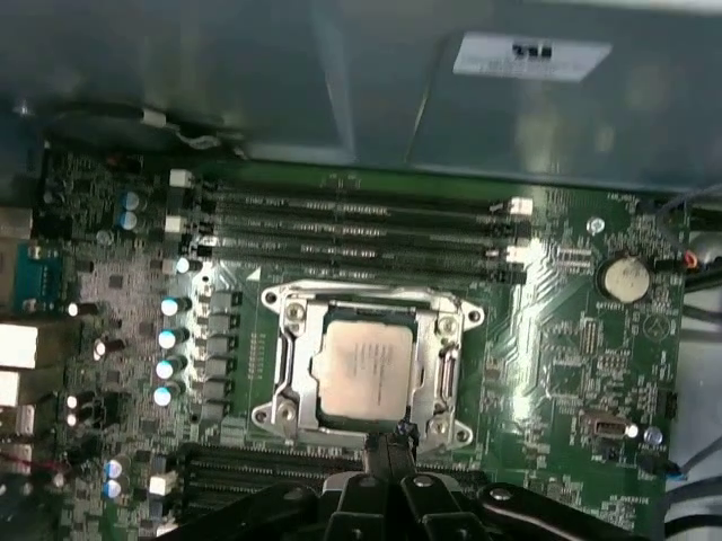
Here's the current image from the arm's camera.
how far away is the socket seen at column 367, row 361 from the camera in this shot
Report lengths in millimeters. Just the number. Answer: 202
how far away is pixel column 407, row 74 from the camera in this shot
Report lengths in millimeters. Just the number. Answer: 113
how far away is pixel column 158, row 246 from the camera in this shot
Report lengths in millimeters. Just the number. Answer: 212
how far away is pixel column 20, row 522 from the camera in this shot
Report lengths in millimeters. Just the number. Answer: 203
how far away is pixel column 377, row 107 from the camera in this shot
Report lengths in millimeters. Just the number. Answer: 138
